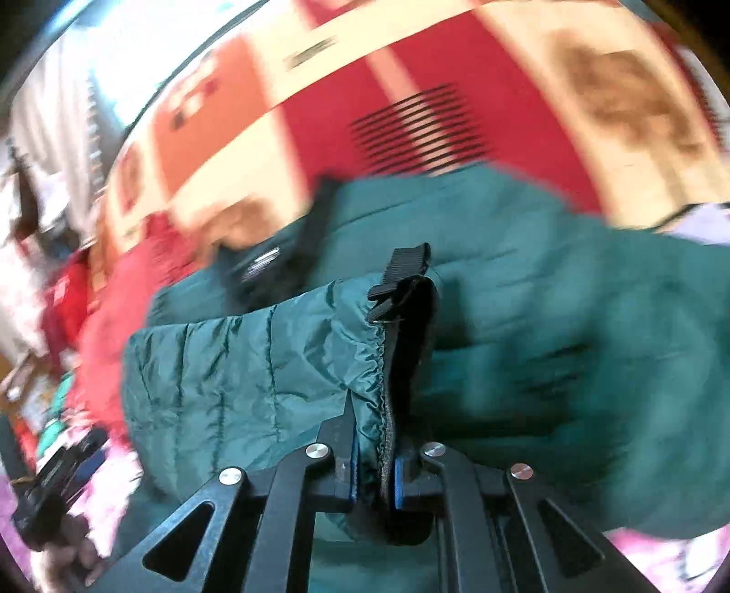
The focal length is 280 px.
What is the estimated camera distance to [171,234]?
0.369m

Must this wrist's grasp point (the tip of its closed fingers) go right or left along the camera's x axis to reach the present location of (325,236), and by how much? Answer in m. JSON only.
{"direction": "left", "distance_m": 0.032}

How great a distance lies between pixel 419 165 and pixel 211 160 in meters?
0.280

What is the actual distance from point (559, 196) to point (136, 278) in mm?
541

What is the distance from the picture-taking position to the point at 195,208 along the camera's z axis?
1.091 feet

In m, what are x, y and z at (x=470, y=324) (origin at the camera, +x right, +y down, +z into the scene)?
(0.059, 0.001, 0.155)

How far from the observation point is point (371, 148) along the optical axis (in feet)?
0.751

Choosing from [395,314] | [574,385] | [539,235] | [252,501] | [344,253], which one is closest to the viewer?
[252,501]

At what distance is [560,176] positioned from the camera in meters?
0.173

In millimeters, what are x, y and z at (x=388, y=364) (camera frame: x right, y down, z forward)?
(7, 14, 95)

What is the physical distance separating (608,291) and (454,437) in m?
0.120

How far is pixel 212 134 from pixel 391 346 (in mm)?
392

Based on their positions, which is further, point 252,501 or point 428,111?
point 428,111

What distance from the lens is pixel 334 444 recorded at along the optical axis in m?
0.083

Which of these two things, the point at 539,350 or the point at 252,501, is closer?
the point at 252,501

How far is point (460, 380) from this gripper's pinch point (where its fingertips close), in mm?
54

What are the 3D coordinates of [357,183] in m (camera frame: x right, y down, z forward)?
(-0.008, -0.108, 0.200)

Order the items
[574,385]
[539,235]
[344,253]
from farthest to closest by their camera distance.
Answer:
[344,253], [539,235], [574,385]

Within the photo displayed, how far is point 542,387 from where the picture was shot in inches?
4.96

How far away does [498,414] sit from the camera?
133mm

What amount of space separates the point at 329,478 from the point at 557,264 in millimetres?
153

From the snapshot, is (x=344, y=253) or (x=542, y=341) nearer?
(x=542, y=341)

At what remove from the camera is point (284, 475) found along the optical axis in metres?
0.067

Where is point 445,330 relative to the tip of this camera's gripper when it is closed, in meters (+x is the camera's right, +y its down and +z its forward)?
(0.044, -0.032, 0.032)

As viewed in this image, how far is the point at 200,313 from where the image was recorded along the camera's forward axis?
25.4cm

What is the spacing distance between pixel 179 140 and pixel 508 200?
0.461 meters

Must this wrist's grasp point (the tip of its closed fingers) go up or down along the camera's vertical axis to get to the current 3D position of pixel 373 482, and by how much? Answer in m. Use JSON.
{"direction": "down", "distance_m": 0.021}
